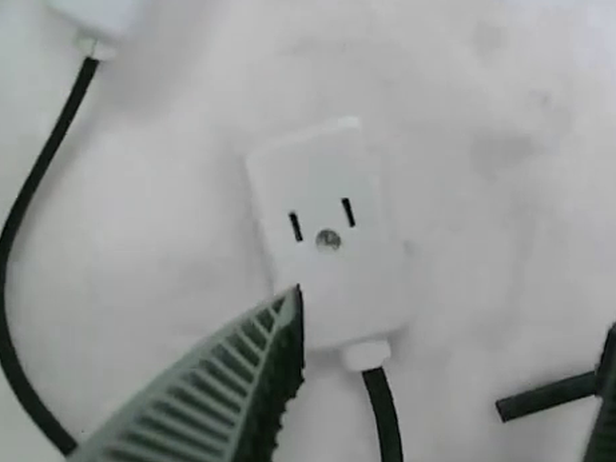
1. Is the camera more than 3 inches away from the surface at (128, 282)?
Yes
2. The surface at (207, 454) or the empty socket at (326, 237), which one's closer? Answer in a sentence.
In the depth comparison of the empty socket at (326, 237) and the surface at (207, 454), the closer one is the surface at (207, 454).
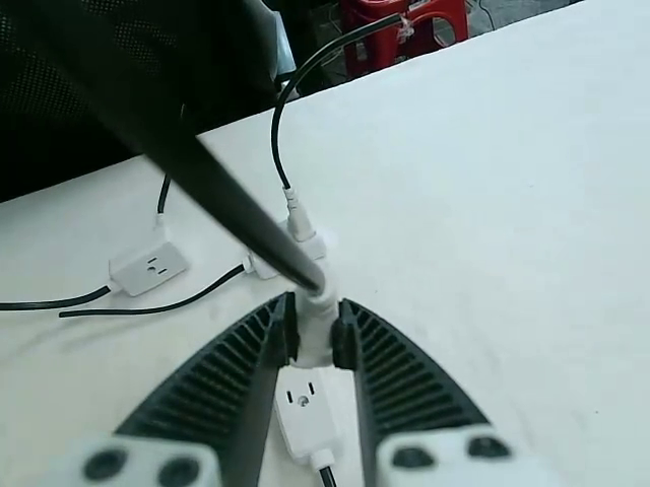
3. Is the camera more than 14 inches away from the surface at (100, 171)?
Yes
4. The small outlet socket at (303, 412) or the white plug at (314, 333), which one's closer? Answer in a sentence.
In the depth comparison of the white plug at (314, 333) and the small outlet socket at (303, 412), the closer one is the white plug.
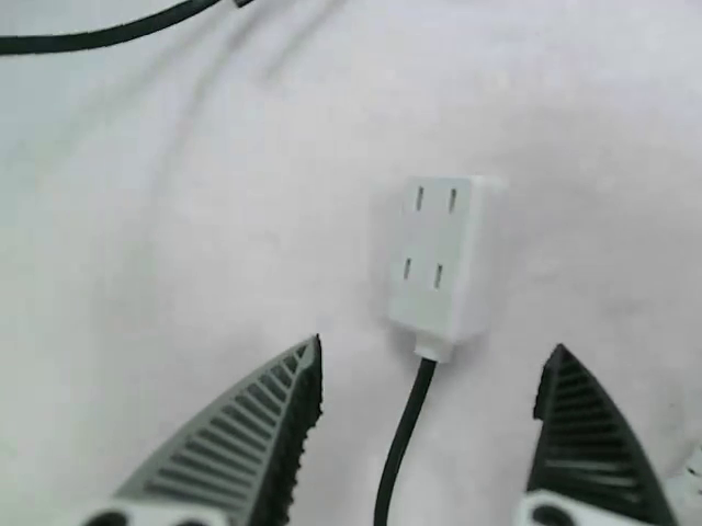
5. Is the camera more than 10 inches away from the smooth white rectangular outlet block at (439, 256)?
No
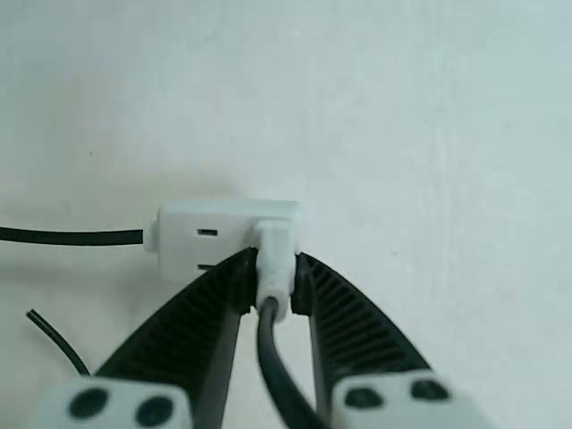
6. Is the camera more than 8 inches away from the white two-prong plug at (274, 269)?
No
